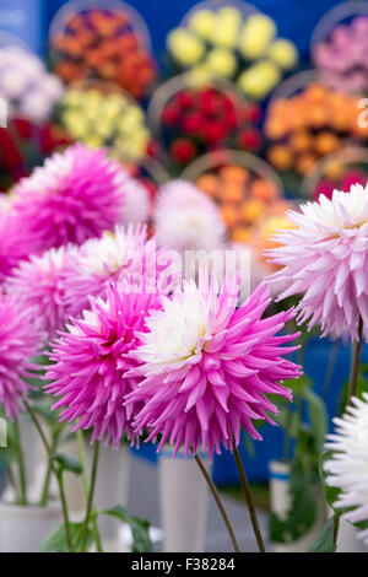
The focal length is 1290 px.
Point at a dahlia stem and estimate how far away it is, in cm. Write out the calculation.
Position in the image: (55, 473)
Opposite edges: (25, 400), (71, 550)
Size in the image = sqrt((71 - 25)^2 + (550 - 400)^2) = 157 px
Actual size: about 21.1 cm
Depth = focal length * actual size / size in the image = 1290 * 21.1 / 157 = 173.4 cm
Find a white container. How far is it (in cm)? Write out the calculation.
Position in the image: (182, 502)
Opposite edges: (178, 453), (187, 551)
Size in the image = sqrt((187 - 178)^2 + (551 - 453)^2) = 98 px
Actual size: about 15.6 cm
Depth = focal length * actual size / size in the image = 1290 * 15.6 / 98 = 205.3 cm
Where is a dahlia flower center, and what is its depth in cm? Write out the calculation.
Position in the image: (178, 330)
Opposite edges: (155, 362), (201, 300)
Size in the image = sqrt((201 - 155)^2 + (362 - 300)^2) = 77 px
Actual size: about 7.8 cm
Depth = focal length * actual size / size in the image = 1290 * 7.8 / 77 = 130.7 cm
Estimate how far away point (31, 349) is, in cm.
154.9
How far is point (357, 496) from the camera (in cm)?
116.0
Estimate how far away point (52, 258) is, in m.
1.624
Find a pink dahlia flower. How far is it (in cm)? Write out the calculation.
Position in the image: (210, 367)
Opposite edges: (158, 451), (266, 289)
Size in the image = sqrt((266 - 158)^2 + (451 - 289)^2) = 195 px
Actual size: about 19.3 cm
Depth = focal length * actual size / size in the image = 1290 * 19.3 / 195 = 127.7 cm
